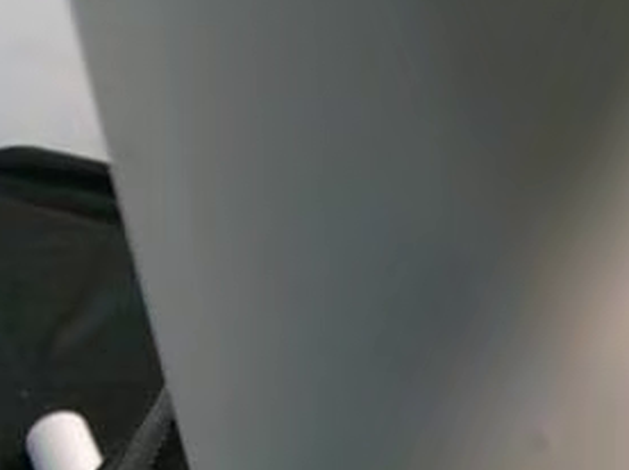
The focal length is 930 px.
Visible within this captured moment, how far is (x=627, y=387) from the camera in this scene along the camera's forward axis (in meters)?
0.055

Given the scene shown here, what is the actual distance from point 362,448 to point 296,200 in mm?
16

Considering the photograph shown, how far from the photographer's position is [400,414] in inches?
2.20

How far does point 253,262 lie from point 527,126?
19mm

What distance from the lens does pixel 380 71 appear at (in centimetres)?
5.1

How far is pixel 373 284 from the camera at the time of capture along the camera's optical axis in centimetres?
5.5

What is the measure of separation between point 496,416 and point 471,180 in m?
0.015

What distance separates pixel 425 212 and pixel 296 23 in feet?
0.043

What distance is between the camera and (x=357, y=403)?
5.7 cm

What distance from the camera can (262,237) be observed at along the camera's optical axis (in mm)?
56

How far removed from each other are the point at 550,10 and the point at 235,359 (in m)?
0.029

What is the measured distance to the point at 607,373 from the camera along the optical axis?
0.054m

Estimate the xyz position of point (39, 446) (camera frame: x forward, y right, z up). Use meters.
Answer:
(0.387, -0.112, -0.087)

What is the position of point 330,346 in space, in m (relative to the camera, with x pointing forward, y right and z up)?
(0.056, 0.001, -0.007)

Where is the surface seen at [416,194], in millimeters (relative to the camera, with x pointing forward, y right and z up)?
(53, 6, 2)

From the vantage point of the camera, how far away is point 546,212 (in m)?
0.052

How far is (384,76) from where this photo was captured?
2.01 inches
